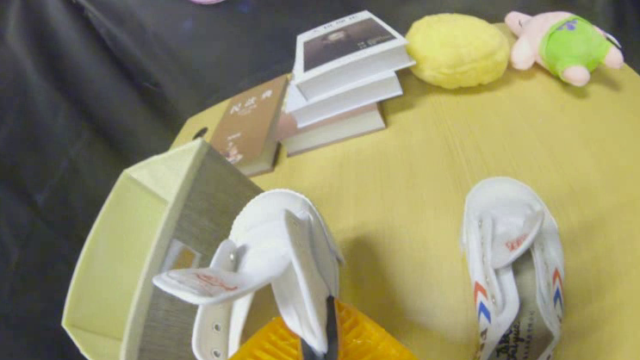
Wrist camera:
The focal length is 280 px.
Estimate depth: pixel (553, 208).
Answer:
around 21.7 cm
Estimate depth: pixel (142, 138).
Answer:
around 87.5 cm
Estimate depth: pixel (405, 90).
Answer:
around 42.6 cm
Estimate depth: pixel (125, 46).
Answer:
around 72.1 cm
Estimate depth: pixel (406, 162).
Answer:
around 34.3 cm
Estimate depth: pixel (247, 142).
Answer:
around 47.3 cm
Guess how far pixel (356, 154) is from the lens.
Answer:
around 38.9 cm
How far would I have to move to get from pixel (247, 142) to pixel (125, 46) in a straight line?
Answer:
around 79.0 cm
